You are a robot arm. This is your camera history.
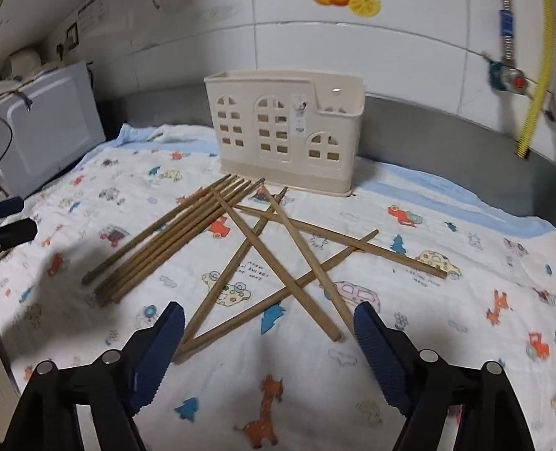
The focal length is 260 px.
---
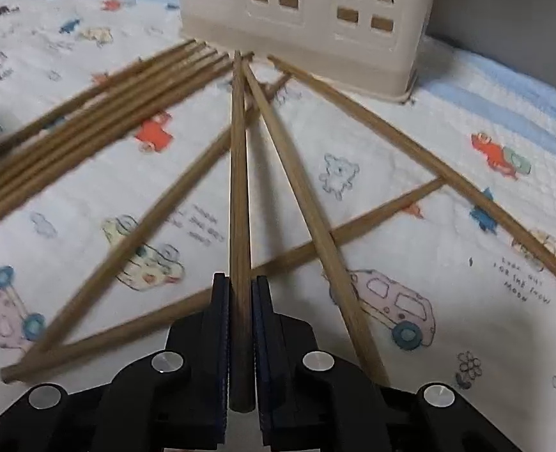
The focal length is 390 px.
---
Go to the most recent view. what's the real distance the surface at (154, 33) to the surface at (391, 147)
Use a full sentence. The direct distance between the surface at (154, 33) and the surface at (391, 147) works out to 22 cm.
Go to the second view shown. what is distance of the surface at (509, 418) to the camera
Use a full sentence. Relative to the camera, the surface at (509, 418) sits at a depth of 13 cm.
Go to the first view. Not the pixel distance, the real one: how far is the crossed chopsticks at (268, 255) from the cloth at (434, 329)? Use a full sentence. The segment joining the crossed chopsticks at (268, 255) and the cloth at (434, 329) has a length of 17 cm.
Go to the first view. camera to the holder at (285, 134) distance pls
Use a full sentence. From where the picture was taken, the holder at (285, 134) is about 29 cm away.
